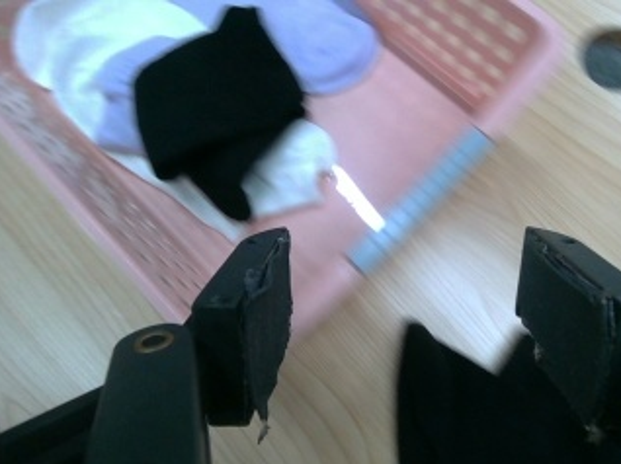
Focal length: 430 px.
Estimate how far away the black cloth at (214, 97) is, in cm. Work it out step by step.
Real span ~ 8.9 cm
Edge pixels: (152, 65), (280, 133)
Apparent span = sqrt((280 - 152)**2 + (133 - 65)**2) = 145 px
Depth = focal length * real span / apparent span = 430 * 8.9 / 145 = 26.4 cm
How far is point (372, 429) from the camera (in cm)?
23.2
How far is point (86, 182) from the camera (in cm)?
21.0
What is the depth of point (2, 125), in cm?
18.6
